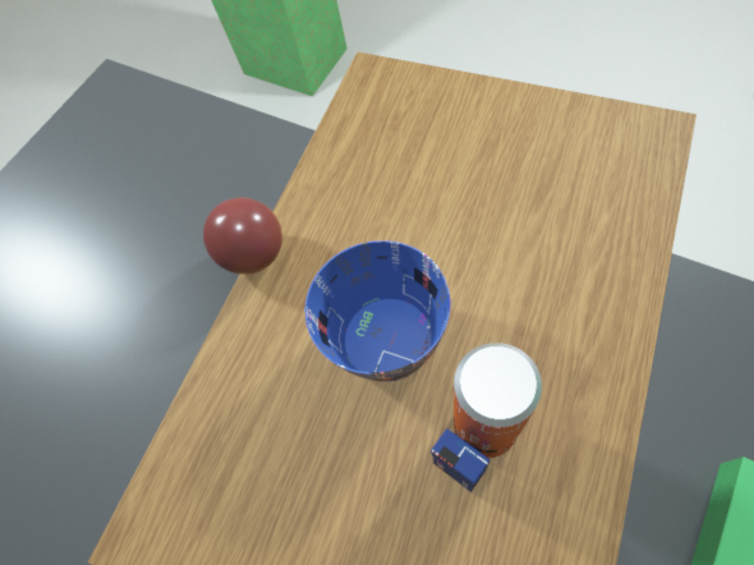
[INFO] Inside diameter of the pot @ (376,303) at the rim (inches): 4
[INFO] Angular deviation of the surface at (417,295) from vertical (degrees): 15
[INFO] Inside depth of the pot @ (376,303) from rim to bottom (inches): 3
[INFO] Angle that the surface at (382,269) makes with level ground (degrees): 78
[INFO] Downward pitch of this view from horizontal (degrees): 62
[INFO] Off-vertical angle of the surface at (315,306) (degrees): 8
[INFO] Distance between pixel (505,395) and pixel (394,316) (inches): 7
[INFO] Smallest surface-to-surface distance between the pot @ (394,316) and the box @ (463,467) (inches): 2
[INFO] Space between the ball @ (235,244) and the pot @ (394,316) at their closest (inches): 3
